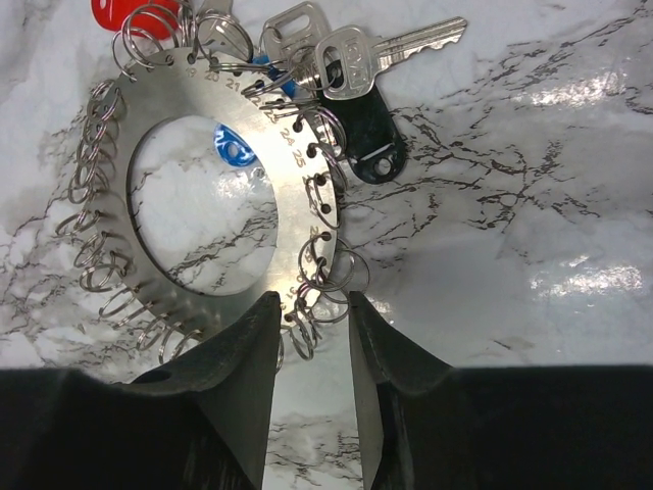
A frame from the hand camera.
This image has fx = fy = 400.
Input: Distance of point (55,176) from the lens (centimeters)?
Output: 22.1
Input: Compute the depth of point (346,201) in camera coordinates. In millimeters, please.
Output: 165
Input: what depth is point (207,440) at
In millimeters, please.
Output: 63
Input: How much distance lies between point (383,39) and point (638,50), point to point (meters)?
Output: 0.079
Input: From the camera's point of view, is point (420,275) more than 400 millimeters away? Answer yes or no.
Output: No.
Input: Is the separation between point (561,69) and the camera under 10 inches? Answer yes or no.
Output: Yes.
